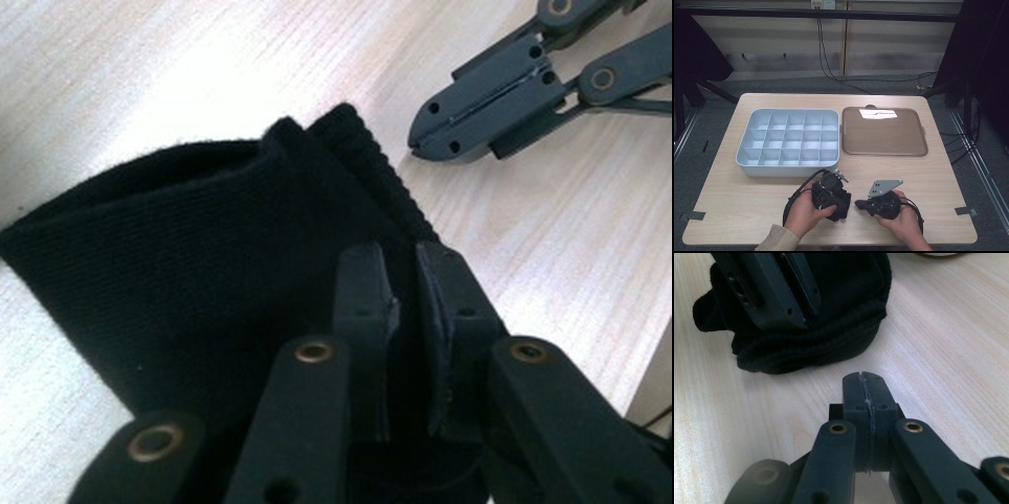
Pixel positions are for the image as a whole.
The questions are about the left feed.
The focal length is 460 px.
Operator: Give an estimate of the distance between the folded black sock at pixel <213, 273> and the surface at <276, 30>. Roughly is fine.
Robot: 3 inches.
Operator: Which one is more in the foreground, the folded black sock at pixel <213, 273> or the surface at <276, 30>?
Robot: The folded black sock at pixel <213, 273>.
Operator: Camera-to-surface at <588, 227> range? Roughly is fine.
Robot: 6 inches.
Operator: How far would I have to move to get from the surface at <656, 85> to the surface at <538, 118> in a straight line? Roughly is fine.
Robot: 1 inch.
Operator: Estimate depth: the surface at <538, 118>. Roughly is fine.
Robot: 5 inches.
